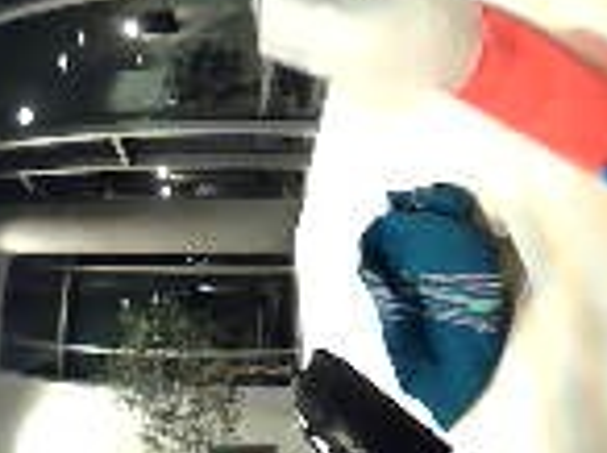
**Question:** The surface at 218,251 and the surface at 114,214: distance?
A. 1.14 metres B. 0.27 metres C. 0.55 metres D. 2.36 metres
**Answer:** A.

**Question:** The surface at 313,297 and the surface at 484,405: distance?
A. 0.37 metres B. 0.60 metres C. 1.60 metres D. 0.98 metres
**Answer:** D.

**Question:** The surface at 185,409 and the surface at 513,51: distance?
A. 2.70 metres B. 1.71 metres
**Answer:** A.

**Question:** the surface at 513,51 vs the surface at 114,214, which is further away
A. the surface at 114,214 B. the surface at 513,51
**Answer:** A.

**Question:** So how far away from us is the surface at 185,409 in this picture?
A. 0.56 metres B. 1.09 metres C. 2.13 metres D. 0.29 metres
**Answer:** C.

